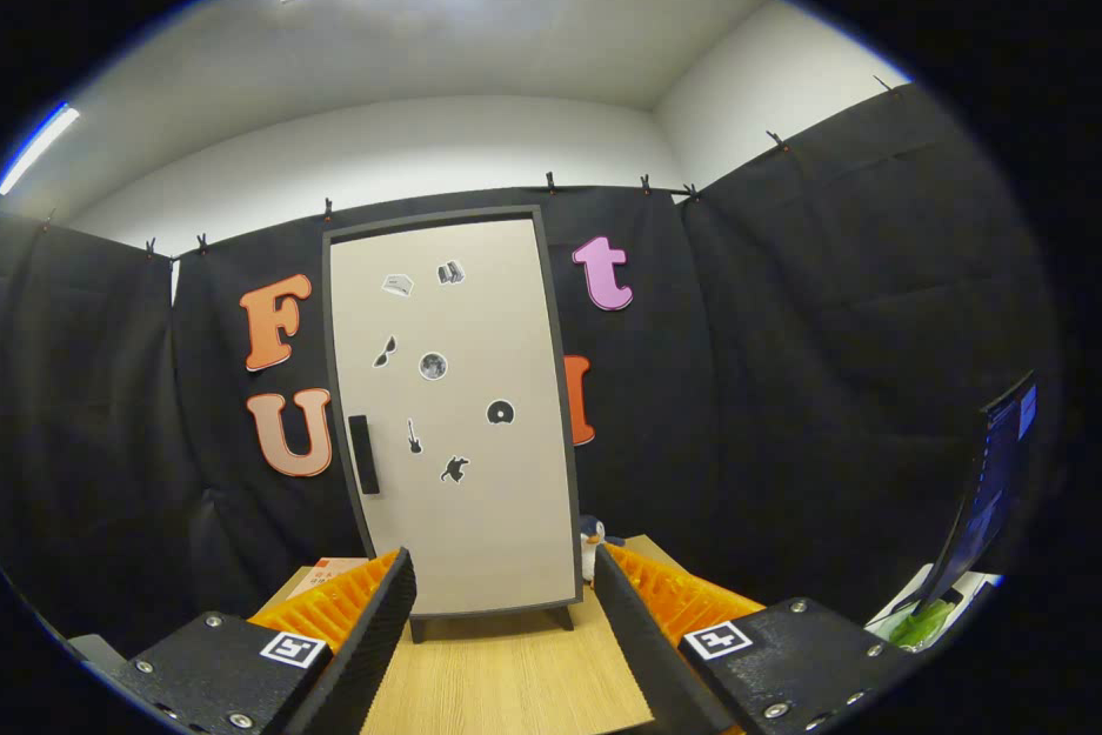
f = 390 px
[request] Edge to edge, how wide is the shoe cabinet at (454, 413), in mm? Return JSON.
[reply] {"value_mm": 350}
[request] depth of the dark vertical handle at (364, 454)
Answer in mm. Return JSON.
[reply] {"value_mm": 570}
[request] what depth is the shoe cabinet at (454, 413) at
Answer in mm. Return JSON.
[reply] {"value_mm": 591}
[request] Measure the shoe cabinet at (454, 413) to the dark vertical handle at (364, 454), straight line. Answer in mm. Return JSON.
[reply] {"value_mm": 161}
